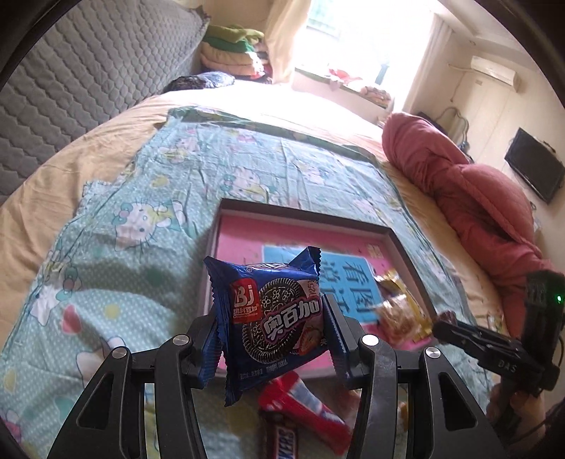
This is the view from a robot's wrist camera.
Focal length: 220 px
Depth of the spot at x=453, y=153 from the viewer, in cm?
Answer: Roughly 59.2 cm from the viewpoint.
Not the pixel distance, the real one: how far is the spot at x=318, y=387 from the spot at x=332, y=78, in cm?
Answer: Estimated: 302.6 cm.
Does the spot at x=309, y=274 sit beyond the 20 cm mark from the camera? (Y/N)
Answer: N
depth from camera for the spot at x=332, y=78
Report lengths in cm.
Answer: Depth: 212.9 cm.
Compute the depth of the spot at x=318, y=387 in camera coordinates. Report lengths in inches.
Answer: The spot at x=318, y=387 sits about 6.8 in away.
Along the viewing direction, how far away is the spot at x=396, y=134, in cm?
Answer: Its depth is about 68.2 cm.
